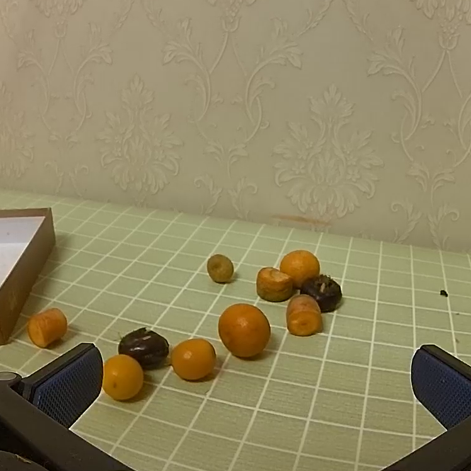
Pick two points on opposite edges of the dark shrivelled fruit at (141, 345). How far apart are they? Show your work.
Actual span ≈ 3.9 cm
Opposite edges: (124, 335), (167, 361)
Span in the image = √((167 - 124)² + (361 - 335)²) = 50 px
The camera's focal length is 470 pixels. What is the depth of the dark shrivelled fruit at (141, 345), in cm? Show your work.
Distance = focal length × actual span / span in the image = 470 × 3.9 / 50 = 36.7 cm
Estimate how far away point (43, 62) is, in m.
0.63
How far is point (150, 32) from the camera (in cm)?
57.9
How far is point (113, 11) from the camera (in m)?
0.58
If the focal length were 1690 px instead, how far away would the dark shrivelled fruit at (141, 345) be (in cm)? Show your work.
Distance = focal length × actual span / span in the image = 1690 × 3.9 / 50 = 131.8 cm
